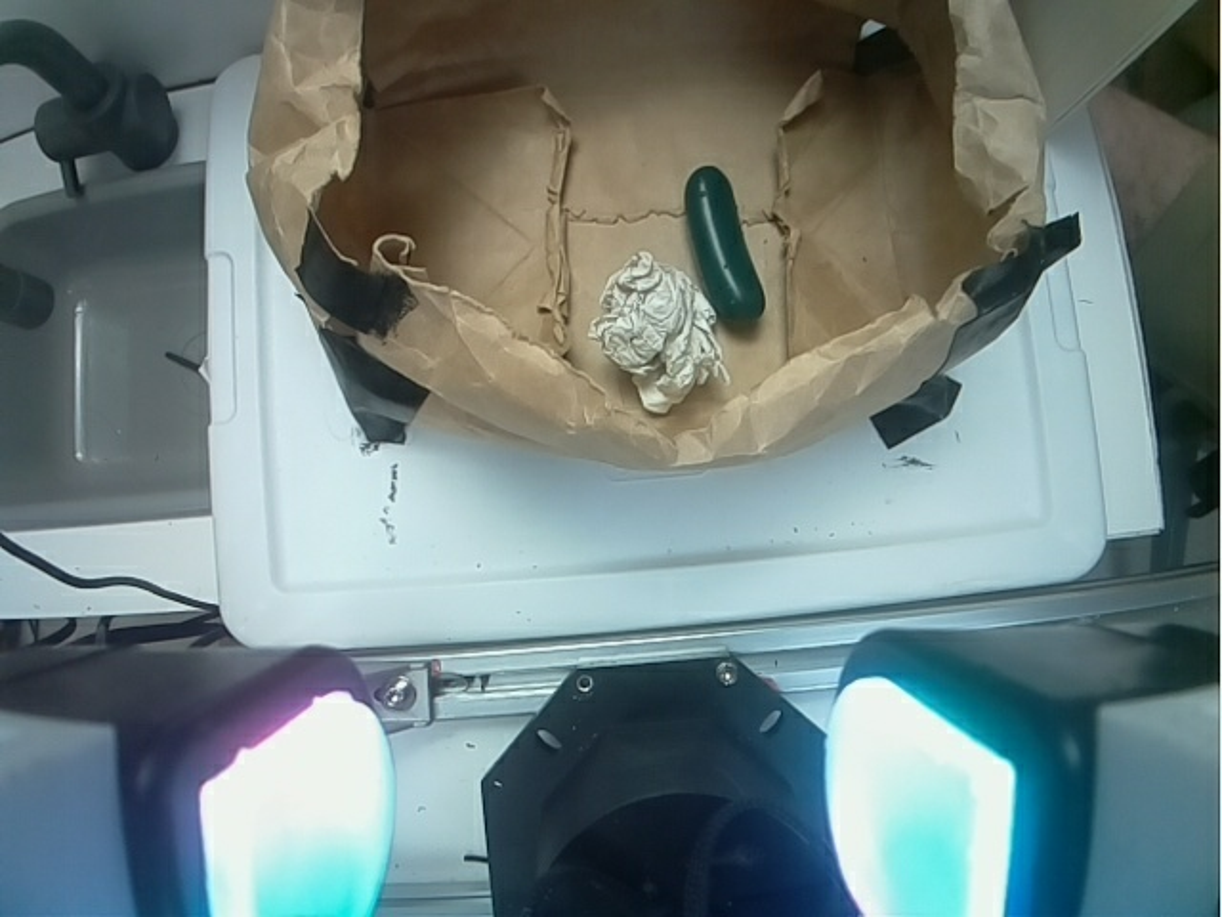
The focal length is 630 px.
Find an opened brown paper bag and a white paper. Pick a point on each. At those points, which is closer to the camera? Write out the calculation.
Opened brown paper bag: at (478, 394), depth ≈ 16.9 cm
White paper: at (659, 329), depth ≈ 24.6 cm
Compare the depths: 16.9 < 24.6
Answer: opened brown paper bag
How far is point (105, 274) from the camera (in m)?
0.352
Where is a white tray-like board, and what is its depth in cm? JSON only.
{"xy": [631, 543], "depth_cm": 27.9}
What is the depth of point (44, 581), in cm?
29.7
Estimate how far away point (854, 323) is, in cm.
27.7
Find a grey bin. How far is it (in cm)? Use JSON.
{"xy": [96, 365], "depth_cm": 35.8}
